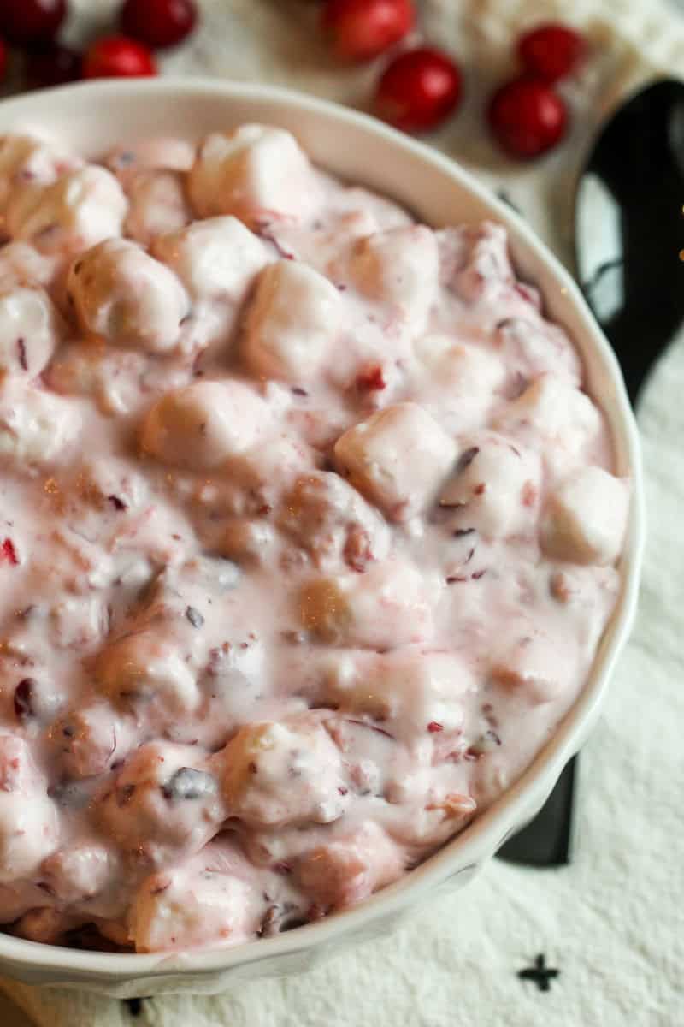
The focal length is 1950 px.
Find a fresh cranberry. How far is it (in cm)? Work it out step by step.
Pixel: (418, 89)
Opposite edges: (381, 117), (453, 62)
Size in pixels = √((453 - 381)² + (117 - 62)²) = 91 px
Actual size ≈ 1.6 cm
Distance = focal length × actual size / size in pixels = 1950 × 1.6 / 91 = 34.3 cm
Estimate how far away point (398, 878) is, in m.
0.264
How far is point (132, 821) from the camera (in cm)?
25.5
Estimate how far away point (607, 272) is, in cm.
34.4
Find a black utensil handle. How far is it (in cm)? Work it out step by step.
Pixel: (548, 828)
Opposite edges: (526, 864), (576, 756)
Size in pixels = √((576 - 526)² + (864 - 756)²) = 119 px
Actual size ≈ 1.9 cm
Distance = focal length × actual size / size in pixels = 1950 × 1.9 / 119 = 31.1 cm
